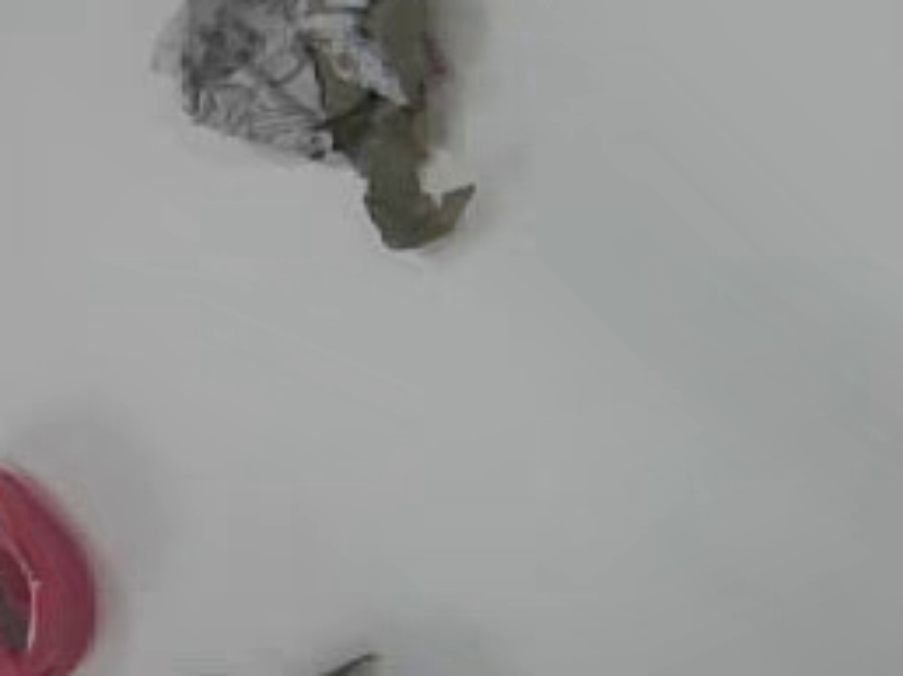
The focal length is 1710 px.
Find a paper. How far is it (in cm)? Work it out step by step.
Pixel: (316, 61)
Edges: (202, 121), (440, 62)
Apparent size = √((440 − 202)² + (121 − 62)²) = 245 px
Real size ≈ 4.4 cm
Depth = focal length × real size ÷ apparent size = 1710 × 4.4 ÷ 245 = 30.7 cm
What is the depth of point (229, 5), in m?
0.316
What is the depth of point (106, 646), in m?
0.323
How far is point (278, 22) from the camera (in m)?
0.322
